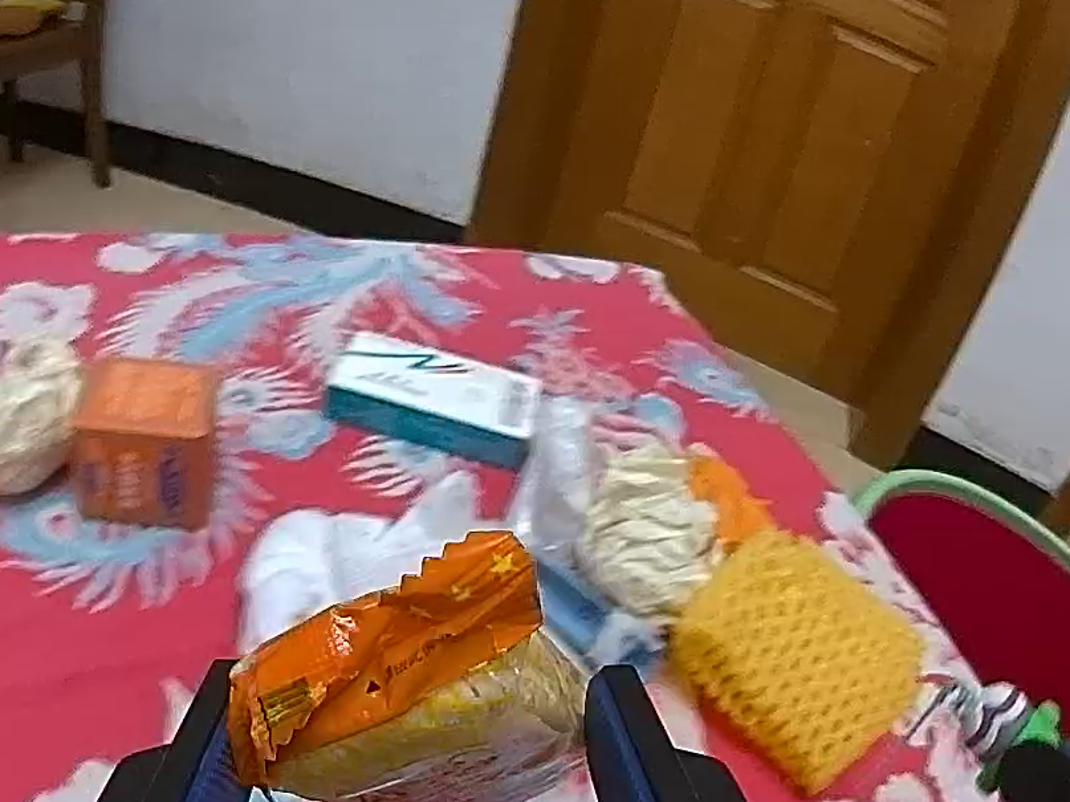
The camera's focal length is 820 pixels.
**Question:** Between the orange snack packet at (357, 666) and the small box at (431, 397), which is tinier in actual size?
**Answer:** the orange snack packet

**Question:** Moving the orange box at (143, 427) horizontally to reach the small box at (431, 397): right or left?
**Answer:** right

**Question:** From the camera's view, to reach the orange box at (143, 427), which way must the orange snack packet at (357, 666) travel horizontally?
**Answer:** left

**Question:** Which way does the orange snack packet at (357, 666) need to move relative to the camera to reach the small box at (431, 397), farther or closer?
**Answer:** farther

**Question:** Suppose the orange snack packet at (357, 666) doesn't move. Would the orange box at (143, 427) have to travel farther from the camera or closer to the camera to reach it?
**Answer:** closer

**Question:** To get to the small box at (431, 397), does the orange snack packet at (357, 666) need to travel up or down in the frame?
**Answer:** up

